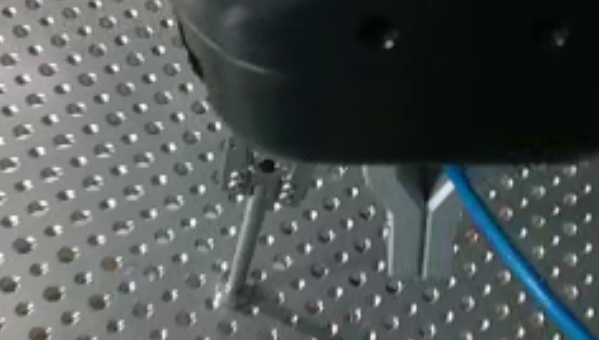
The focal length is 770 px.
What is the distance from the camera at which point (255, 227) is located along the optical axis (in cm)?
31.4

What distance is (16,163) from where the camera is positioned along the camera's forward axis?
1.300ft

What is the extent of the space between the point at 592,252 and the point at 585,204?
0.031 m

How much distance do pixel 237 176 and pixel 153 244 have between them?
122 millimetres

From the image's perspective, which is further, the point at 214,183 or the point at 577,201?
the point at 577,201

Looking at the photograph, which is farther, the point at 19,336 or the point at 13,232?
the point at 13,232

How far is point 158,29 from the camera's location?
1.478ft

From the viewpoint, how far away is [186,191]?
0.403 meters

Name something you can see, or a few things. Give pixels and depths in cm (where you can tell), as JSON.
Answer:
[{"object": "upright post", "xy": [247, 242], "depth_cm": 32.7}, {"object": "perforated table", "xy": [8, 148], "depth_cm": 39.8}, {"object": "blue cable", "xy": [572, 331]}]

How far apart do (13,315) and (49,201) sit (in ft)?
0.195

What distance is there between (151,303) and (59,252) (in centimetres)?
5.0

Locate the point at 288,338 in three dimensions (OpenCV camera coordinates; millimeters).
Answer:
(-6, 82, 372)

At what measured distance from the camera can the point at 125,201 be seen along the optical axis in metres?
0.394

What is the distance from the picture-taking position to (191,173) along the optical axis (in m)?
0.408

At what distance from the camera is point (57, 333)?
0.356 meters

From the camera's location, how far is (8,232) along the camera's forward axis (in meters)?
0.376

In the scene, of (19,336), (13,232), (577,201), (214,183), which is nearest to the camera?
(19,336)

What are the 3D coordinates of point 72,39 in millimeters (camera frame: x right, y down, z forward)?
(-122, -70, 437)
